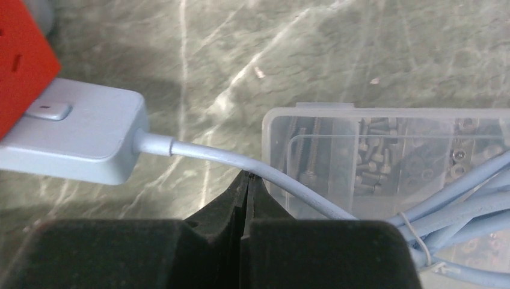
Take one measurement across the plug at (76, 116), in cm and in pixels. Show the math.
True span ≈ 4.6 cm
Edge pixels: (68, 177), (81, 83)
Apparent span = √((81 - 68)² + (177 - 83)²) = 95 px
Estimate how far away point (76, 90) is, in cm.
12.4
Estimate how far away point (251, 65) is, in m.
0.170
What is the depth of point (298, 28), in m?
0.165
